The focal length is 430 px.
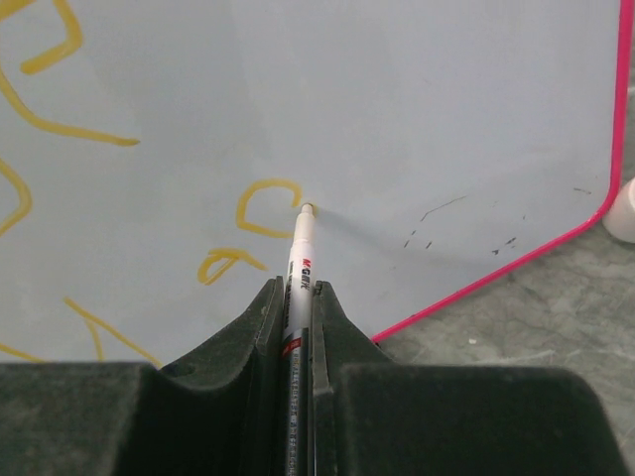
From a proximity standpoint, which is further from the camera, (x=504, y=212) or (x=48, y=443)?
(x=504, y=212)

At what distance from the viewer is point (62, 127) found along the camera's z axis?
0.579ft

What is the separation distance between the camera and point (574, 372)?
0.830ft

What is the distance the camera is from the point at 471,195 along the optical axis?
0.230 meters

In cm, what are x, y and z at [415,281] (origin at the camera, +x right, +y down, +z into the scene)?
(5.8, 2.6, 25.8)

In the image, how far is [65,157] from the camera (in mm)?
184

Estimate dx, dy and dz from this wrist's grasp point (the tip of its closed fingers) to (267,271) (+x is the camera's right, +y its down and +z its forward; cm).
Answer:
(-2.1, 0.0, 8.6)

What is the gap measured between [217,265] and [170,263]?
24mm

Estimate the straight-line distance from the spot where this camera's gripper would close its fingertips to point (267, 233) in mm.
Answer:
80

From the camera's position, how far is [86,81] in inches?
6.65

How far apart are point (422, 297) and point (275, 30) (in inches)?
6.83

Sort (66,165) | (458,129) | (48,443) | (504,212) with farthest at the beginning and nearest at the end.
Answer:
(504,212), (458,129), (66,165), (48,443)

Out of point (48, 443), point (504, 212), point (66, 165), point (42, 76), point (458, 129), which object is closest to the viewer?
point (48, 443)

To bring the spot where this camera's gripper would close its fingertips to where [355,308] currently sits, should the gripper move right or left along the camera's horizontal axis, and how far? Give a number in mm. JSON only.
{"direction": "right", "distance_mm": 29}

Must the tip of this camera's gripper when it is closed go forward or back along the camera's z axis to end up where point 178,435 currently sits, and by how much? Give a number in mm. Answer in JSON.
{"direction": "back", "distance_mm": 111}

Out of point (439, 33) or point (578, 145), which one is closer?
point (439, 33)

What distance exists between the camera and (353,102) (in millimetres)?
190

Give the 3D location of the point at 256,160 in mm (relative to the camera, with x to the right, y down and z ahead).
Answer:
(-28, -36, 199)

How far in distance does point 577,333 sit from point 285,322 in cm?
22.8

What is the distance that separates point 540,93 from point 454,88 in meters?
0.044

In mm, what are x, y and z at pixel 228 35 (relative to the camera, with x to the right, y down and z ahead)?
(-35, -79, 167)

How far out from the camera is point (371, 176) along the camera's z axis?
0.213 meters

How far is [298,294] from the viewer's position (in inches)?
4.89

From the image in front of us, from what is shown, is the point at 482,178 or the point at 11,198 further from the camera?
the point at 482,178

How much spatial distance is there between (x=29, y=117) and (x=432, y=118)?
6.80 inches

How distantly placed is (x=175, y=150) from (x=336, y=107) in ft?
0.244

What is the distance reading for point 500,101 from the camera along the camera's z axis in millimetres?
201
